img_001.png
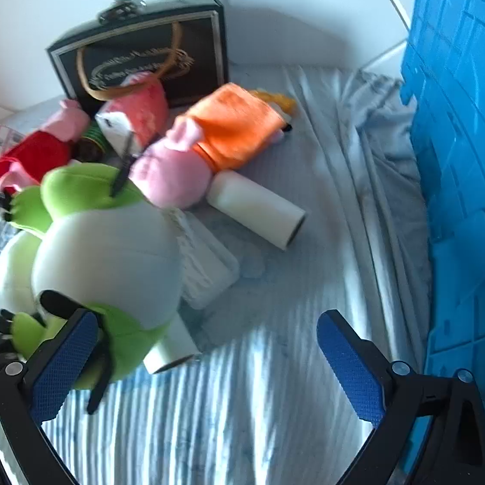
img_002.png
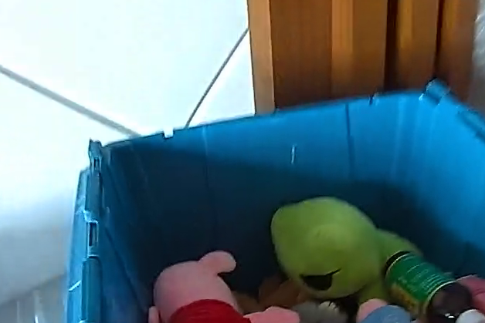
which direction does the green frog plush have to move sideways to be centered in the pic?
left

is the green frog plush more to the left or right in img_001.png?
left

